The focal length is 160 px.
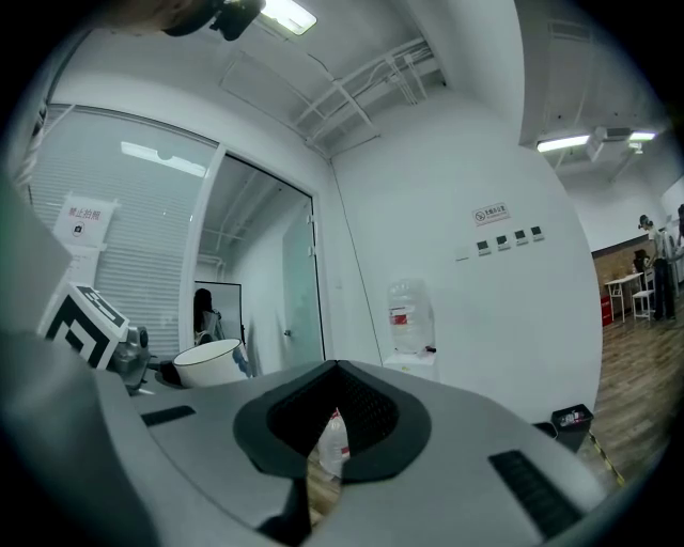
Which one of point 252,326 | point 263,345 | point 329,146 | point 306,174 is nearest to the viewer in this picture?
point 306,174

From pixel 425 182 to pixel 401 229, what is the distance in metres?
0.454

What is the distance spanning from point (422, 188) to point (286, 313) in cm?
202.4

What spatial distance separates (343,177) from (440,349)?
1.900m

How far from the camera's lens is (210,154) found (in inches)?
32.84

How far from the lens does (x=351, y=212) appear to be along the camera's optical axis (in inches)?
61.20

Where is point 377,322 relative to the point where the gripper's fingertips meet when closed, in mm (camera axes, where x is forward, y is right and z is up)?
(1146, 297, -326)

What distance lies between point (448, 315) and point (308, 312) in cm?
112.1

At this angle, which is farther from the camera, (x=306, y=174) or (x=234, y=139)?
(x=306, y=174)

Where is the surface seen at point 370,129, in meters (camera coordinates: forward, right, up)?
(1.530, 0.342, 1.739)

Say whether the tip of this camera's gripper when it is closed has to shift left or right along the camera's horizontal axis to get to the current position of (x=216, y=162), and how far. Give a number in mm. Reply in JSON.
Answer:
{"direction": "left", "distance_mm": 870}

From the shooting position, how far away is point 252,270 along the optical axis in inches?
113.92

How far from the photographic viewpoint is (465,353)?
0.835 m

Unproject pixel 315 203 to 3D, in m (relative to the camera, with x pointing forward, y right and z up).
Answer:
(1.535, -0.260, 0.721)

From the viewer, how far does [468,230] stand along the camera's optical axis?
91.9 centimetres

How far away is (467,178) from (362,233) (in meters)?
0.975

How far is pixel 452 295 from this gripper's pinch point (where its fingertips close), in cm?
113.3

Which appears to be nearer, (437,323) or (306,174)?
(437,323)

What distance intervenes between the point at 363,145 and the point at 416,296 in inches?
69.91

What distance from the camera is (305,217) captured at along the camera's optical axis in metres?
1.589

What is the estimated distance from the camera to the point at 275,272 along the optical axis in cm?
231.4

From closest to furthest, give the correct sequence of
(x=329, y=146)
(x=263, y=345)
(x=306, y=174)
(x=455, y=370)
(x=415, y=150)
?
(x=455, y=370)
(x=415, y=150)
(x=306, y=174)
(x=329, y=146)
(x=263, y=345)

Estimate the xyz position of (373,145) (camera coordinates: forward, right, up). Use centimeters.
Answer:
(149.0, 35.2, 143.2)

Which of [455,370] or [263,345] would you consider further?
[263,345]

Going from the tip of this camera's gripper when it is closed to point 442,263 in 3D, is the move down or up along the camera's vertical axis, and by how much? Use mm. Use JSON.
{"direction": "up", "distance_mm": 135}

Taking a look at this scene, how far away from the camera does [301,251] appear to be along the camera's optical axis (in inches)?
64.23

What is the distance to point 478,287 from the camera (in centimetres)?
85.5
